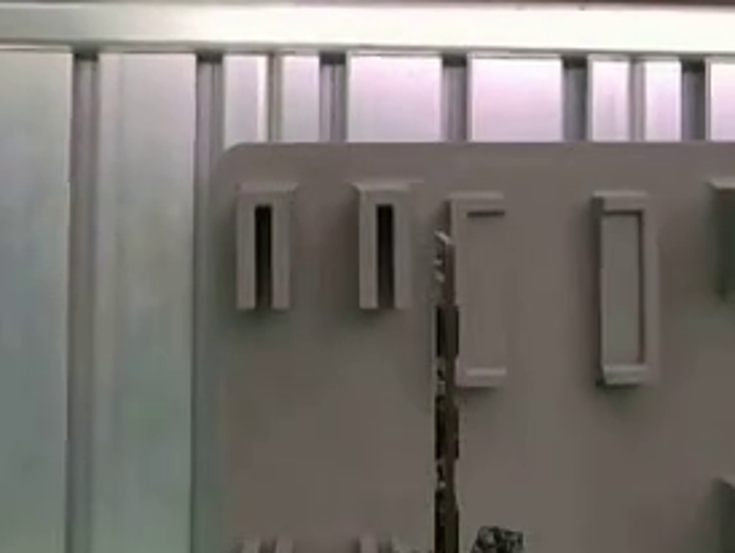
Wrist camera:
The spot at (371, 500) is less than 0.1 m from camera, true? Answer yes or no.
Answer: no
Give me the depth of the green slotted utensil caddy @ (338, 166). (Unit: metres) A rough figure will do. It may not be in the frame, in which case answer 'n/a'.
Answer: n/a
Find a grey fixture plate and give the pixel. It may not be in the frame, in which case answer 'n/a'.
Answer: (556, 476)
